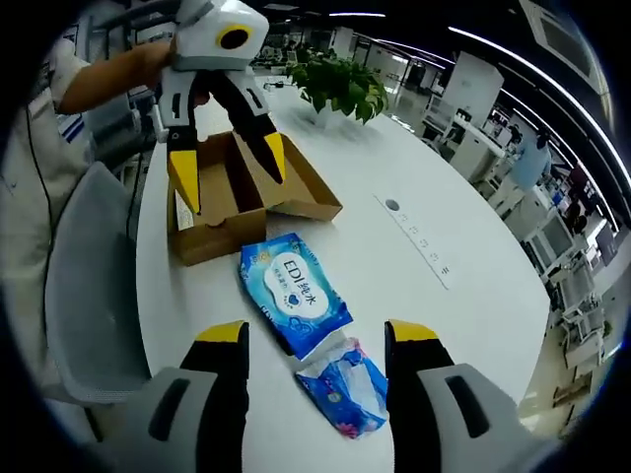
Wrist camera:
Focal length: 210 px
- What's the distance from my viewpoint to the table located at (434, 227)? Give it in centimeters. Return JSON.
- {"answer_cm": 49.0}
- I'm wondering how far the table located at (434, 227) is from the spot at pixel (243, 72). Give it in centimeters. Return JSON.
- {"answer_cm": 53.3}
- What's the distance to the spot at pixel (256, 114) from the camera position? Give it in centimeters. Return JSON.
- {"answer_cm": 16.4}
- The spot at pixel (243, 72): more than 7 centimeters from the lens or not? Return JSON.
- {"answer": true}
